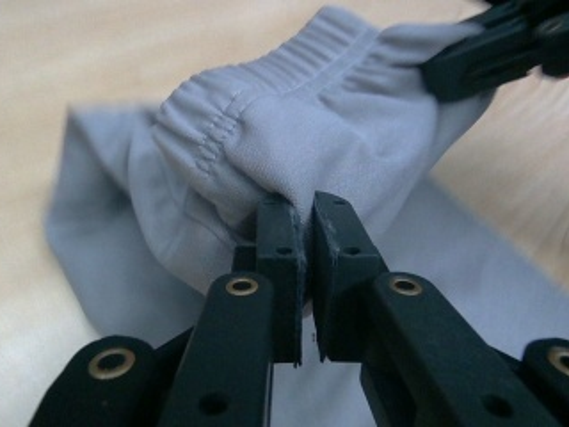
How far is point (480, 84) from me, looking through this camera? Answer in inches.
6.5
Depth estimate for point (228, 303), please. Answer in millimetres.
67
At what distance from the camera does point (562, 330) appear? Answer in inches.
8.6
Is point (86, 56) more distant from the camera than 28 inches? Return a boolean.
False
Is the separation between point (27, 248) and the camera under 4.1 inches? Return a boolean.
False
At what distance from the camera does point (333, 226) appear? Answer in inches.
3.5
